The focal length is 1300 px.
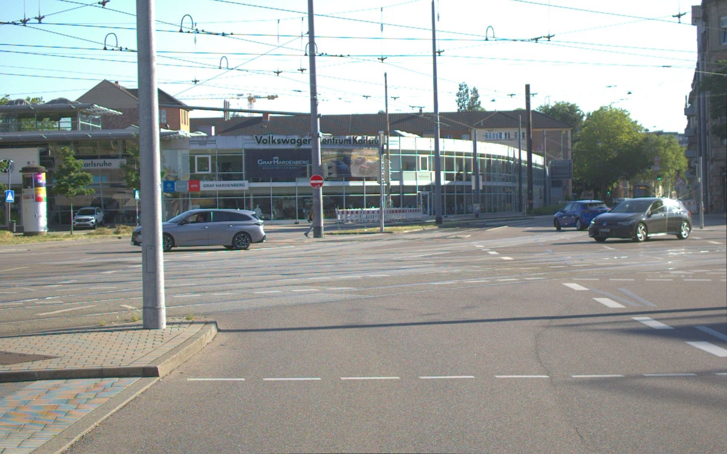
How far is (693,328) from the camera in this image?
650 inches

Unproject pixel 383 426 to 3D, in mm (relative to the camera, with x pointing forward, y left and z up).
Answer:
(9210, -160, -1439)

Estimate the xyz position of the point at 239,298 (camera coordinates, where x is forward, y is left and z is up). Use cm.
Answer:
(2108, 198, -124)

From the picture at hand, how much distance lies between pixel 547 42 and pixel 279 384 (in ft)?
73.6

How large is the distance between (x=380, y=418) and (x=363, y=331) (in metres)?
6.54

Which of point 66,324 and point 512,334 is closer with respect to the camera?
point 512,334

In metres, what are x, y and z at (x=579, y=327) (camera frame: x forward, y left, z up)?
(16.78, -2.83, -1.35)

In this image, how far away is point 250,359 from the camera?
13231 mm

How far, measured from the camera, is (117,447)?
8.41 meters

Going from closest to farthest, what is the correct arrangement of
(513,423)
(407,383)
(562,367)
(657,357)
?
1. (513,423)
2. (407,383)
3. (562,367)
4. (657,357)

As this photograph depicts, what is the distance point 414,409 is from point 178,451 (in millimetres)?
2408

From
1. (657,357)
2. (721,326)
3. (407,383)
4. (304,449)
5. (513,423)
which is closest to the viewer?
(304,449)

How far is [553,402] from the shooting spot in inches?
413

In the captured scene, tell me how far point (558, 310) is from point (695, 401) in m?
8.34

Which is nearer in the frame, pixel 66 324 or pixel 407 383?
pixel 407 383

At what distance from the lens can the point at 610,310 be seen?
18.9 m

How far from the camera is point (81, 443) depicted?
8.47 meters

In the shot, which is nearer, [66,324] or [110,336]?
[110,336]

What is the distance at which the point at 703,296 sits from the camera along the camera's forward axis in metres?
21.2

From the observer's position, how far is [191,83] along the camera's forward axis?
41.2 meters

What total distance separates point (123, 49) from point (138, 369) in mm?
20558

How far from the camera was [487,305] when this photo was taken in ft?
64.6

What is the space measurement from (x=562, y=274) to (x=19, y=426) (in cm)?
1830
